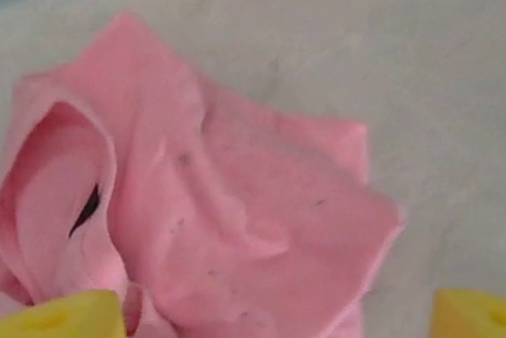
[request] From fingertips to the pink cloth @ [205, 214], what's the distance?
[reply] roughly 19 cm
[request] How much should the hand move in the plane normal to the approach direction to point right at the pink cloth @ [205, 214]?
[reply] left 3 cm / down 10 cm
